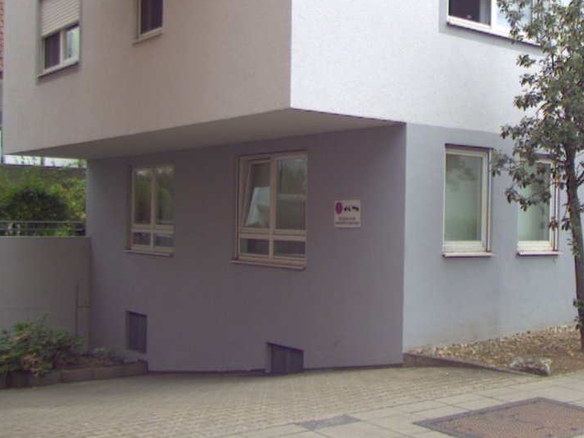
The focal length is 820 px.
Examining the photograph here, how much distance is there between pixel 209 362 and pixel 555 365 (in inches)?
256

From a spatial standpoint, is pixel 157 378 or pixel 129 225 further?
pixel 129 225

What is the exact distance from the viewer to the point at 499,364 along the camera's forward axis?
8.75 m

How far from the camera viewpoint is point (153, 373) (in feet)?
48.7

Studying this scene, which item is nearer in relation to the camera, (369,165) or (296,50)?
(296,50)

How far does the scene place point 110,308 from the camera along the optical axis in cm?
1696

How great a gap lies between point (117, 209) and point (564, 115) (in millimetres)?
9950

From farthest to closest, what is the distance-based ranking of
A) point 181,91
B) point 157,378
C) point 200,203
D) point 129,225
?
point 129,225
point 200,203
point 157,378
point 181,91

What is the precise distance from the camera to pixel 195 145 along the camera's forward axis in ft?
46.7

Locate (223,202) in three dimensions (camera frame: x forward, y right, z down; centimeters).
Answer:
(1344, -110, -25)

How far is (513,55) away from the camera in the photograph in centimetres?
1101

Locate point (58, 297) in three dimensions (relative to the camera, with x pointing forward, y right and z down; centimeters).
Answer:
(1747, -483, 157)

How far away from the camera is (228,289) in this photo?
13315mm

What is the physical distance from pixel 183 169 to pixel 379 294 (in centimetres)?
546

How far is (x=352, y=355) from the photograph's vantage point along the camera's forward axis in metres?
10.7

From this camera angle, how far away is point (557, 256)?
11645 mm

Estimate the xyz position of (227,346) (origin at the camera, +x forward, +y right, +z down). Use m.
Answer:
(13.28, -1.03, 1.98)

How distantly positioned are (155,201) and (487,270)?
9.84m

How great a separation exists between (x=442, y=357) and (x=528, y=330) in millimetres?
2353

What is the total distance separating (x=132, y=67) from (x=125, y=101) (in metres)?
0.51

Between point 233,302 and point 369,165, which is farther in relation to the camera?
point 233,302

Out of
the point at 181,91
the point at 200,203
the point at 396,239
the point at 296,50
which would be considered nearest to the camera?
the point at 296,50

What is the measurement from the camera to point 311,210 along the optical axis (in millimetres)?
11485
